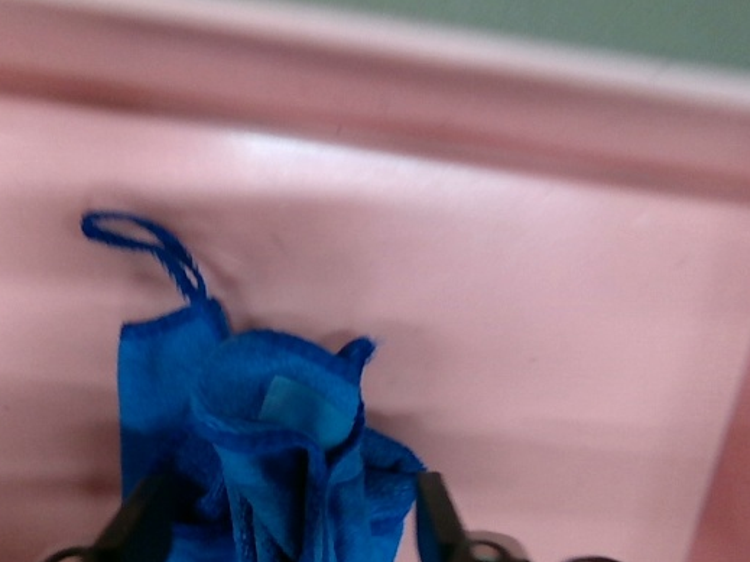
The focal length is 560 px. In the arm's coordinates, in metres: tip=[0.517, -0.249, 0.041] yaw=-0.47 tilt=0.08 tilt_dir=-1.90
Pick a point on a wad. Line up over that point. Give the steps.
Wad: pixel (268, 419)
Going straight down, the gripper lands at: (291, 494)
Gap right in the picture ≈ -0.006 m
Gap up in the picture ≈ 0.024 m
Picture right, in the arm's axes = (cos(yaw), sin(yaw)) = (cos(-0.47), sin(-0.47)) = (0.892, -0.453)
Picture up, in the arm's axes = (-sin(yaw), cos(yaw)) = (0.453, 0.892)
Move = gap right × picture right + gap up × picture up = -0.006 × (0.892, -0.453) + 0.024 × (0.453, 0.892) = (0.006, 0.024) m
Goal = tip + move = (0.517, -0.249) + (0.006, 0.024) = (0.523, -0.225) m
Distance to move = √(0.006² + 0.024²) = 0.025 m
Lined up to begin with (within 0.02 m)? 0.025 ≥ 0.02, so no
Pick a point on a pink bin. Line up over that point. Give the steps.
Pink bin: pixel (513, 318)
Going straight down, the gripper lands at: (291, 494)
Gap right in the picture ≈ 0.080 m
Gap up in the picture ≈ 0.039 m
Picture right, in the arm's axes = (cos(yaw), sin(yaw)) = (cos(-0.47), sin(-0.47)) = (0.892, -0.453)
Picture up, in the arm's axes = (-sin(yaw), cos(yaw)) = (0.453, 0.892)
Move = gap right × picture right + gap up × picture up = 0.080 × (0.892, -0.453) + 0.039 × (0.453, 0.892) = (0.089, -0.001) m
Goal = tip + move = (0.517, -0.249) + (0.089, -0.001) = (0.606, -0.250) m
Distance to move = √(0.089² + (-0.001)²) = 0.089 m
Lined up to begin with (within 0.02 m)? 0.089 ≥ 0.02, so no
